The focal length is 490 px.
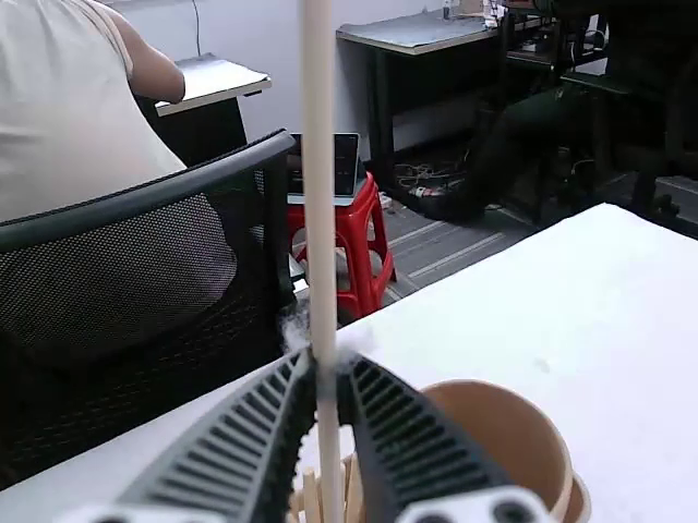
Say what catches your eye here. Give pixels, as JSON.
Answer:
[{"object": "cup", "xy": [494, 437]}, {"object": "chopstick", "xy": [320, 195]}]

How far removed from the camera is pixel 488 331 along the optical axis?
1.606 feet

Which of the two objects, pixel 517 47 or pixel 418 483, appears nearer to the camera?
pixel 418 483

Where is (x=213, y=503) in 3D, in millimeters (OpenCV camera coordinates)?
(-21, 42, 83)

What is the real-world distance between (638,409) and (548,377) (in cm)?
7.2

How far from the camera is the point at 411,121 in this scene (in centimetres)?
243.9

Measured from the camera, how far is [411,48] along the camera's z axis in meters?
1.809

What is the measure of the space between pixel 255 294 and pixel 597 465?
1.469ft

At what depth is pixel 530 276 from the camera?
1.795 ft

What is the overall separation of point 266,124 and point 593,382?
6.800 ft

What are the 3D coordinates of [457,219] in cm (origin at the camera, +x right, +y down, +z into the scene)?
(49.9, -15.0, 206.1)

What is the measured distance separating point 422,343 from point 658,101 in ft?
4.639

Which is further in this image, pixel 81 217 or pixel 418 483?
pixel 81 217

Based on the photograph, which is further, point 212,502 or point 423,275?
point 423,275

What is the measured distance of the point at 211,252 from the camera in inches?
24.37

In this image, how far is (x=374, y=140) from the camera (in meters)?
2.365

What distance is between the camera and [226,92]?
5.105 ft

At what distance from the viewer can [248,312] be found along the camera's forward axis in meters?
0.680
